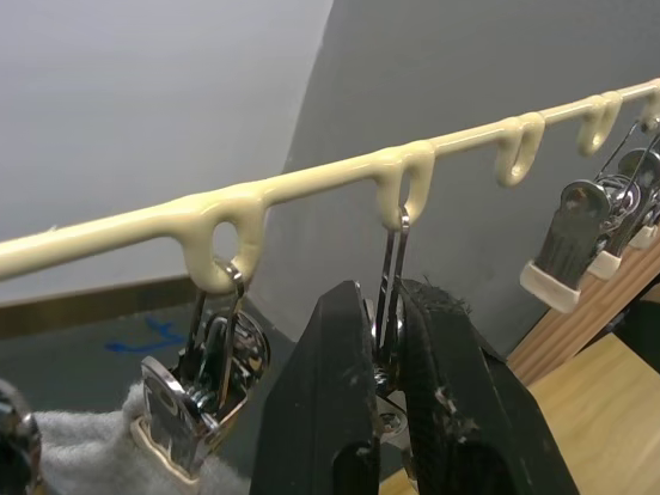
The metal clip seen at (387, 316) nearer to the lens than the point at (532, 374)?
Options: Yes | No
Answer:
Yes
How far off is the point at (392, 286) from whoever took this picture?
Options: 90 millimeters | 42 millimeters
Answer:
90 millimeters
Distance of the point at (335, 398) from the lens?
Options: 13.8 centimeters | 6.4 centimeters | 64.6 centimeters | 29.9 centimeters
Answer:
6.4 centimeters
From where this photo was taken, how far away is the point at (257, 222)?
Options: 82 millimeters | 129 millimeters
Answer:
82 millimeters
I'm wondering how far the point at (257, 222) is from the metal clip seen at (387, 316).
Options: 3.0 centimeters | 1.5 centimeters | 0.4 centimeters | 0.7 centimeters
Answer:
3.0 centimeters
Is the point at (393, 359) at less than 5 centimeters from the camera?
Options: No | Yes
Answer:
No
